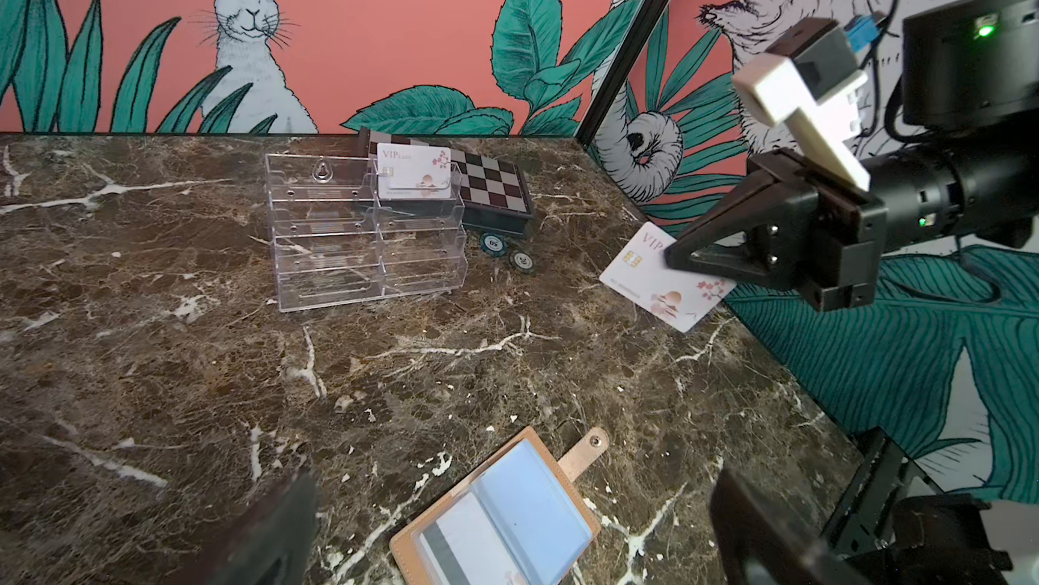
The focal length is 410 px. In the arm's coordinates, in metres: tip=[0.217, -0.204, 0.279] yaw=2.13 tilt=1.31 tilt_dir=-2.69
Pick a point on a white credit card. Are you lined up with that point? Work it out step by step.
White credit card: at (474, 550)
Going straight down, the gripper lands: below the image
Offset right in the image ≈ 0.073 m
Offset up in the image ≈ 0.056 m
Image right, in the arm's axes = (cos(yaw), sin(yaw)) = (cos(2.13), sin(2.13)) = (-0.531, 0.848)
Image up, in the arm's axes = (-sin(yaw), cos(yaw)) = (-0.848, -0.531)
Move = offset right × image right + offset up × image up = 0.073 × (-0.531, 0.848) + 0.056 × (-0.848, -0.531) = (-0.086, 0.032) m
Target = tip + move = (0.217, -0.204) + (-0.086, 0.032) = (0.131, -0.172) m
Length of the move = √((-0.086)² + 0.032²) = 0.092 m
Lined up (within 0.02 m)? 0.092 ≥ 0.02, so no
